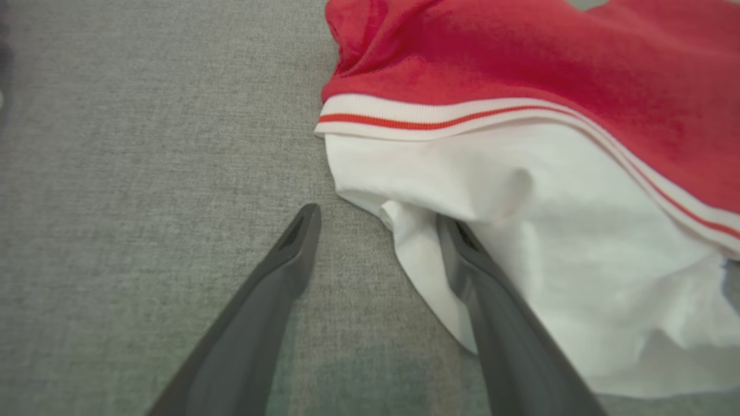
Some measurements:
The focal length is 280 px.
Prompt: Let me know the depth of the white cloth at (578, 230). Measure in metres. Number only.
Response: 0.080

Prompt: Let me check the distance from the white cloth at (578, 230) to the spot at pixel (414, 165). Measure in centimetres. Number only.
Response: 5.2

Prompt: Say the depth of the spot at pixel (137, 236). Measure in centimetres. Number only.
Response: 8.7

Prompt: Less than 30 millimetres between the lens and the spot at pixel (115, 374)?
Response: no

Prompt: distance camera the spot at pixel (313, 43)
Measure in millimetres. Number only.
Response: 142

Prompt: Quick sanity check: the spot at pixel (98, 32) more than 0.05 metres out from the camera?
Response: yes

